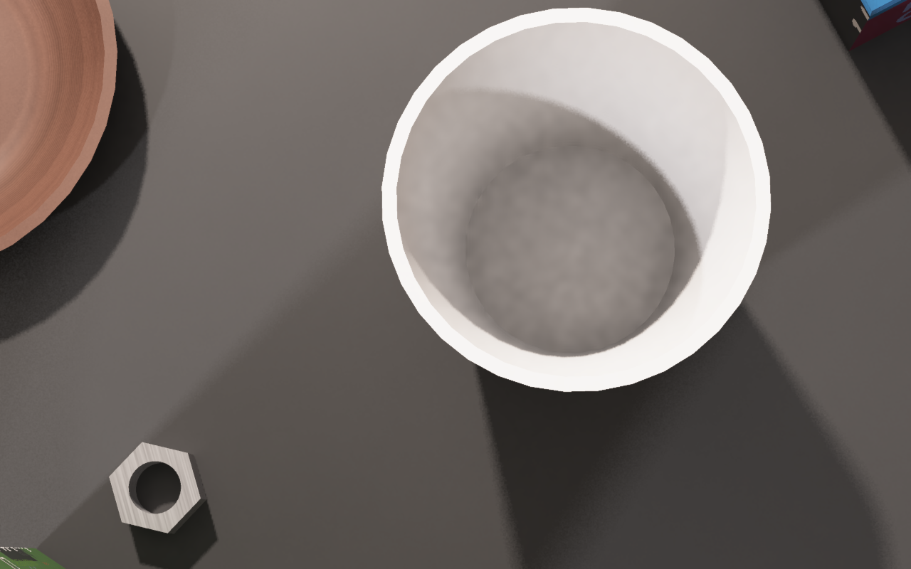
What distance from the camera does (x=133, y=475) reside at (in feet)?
1.808

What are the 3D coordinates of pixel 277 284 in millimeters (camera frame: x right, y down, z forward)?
(-43, 0, 564)

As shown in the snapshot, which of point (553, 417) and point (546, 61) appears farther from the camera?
point (553, 417)

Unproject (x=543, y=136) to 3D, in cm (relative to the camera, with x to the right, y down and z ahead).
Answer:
(2.1, -3.5, 55.2)

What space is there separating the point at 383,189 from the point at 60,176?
0.105m

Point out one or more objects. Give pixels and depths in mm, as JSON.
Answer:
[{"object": "cup", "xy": [576, 199], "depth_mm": 560}]

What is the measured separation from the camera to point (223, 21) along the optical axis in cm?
57.2

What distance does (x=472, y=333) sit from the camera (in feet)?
1.627

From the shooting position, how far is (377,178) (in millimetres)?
566

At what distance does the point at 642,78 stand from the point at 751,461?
0.339ft

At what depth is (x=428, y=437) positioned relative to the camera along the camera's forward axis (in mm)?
558

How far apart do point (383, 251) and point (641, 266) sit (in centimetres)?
6.2

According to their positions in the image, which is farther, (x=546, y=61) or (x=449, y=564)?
(x=449, y=564)

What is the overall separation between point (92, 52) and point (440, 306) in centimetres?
12.3

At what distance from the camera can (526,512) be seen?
555 millimetres

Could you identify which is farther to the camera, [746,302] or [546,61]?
[746,302]

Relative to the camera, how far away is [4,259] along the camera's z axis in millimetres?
566

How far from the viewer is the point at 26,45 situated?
568mm
